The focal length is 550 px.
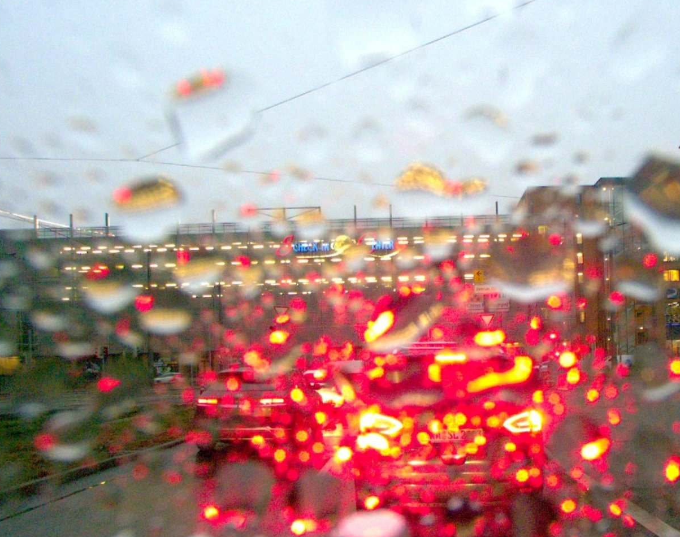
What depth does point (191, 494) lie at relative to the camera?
983cm

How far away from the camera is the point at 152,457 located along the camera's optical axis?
992 centimetres

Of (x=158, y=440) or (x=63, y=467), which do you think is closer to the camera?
(x=63, y=467)

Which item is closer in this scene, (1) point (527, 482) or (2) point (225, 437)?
(1) point (527, 482)

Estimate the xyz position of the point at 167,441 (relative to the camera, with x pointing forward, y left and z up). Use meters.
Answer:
(11.49, 3.41, -3.50)

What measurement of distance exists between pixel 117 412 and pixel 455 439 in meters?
18.1

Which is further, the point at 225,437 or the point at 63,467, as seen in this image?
the point at 225,437

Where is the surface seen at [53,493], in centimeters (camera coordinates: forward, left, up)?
(744, 361, -290)

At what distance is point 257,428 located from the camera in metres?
10.0

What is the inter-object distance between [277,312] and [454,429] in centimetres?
2255

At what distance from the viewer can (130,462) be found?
30.6 ft

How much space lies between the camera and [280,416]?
10.1 meters

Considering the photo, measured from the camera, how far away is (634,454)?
25.3 feet

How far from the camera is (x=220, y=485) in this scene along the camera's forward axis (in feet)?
31.6

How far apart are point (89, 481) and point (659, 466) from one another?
812cm

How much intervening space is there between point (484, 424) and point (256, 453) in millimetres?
6299

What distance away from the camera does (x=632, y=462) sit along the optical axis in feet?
24.1

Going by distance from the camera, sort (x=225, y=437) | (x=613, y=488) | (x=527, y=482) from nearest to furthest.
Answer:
(x=527, y=482), (x=613, y=488), (x=225, y=437)

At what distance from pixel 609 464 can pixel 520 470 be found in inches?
161

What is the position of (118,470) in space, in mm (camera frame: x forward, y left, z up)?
(8799, 3346, -3098)

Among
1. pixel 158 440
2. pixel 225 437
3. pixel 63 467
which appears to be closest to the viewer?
pixel 63 467

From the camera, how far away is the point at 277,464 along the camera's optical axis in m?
9.87

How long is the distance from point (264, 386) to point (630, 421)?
7.89m
